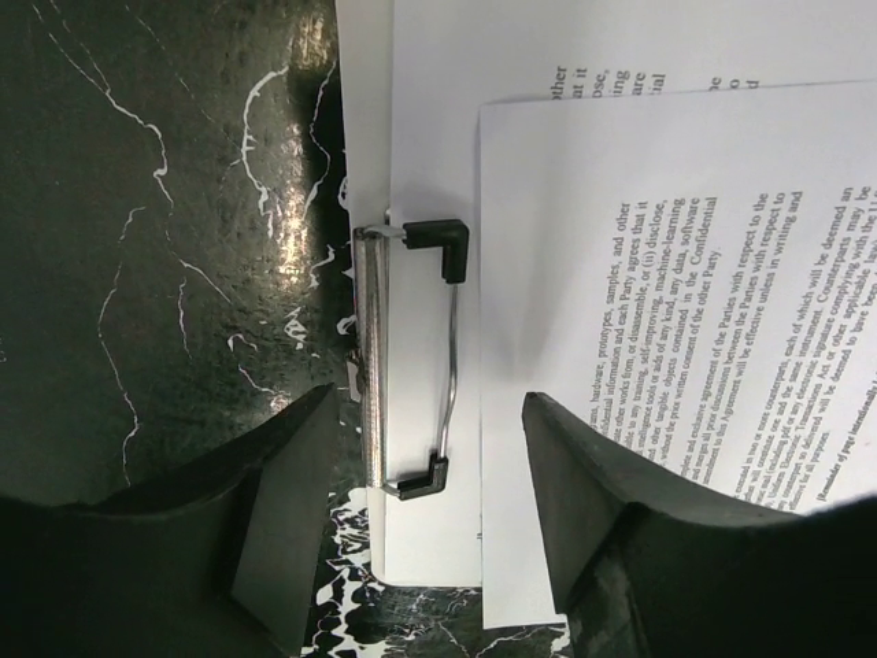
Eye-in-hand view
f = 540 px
Query: Relative to the bare board located at (376, 540), is the printed sheets located at (658, 343) on the left or the right in the image?
Result: Right.
Query: To place the printed sheets located at (658, 343) at the bare board located at (376, 540), would a person move it down or up in the picture?
Result: Down.
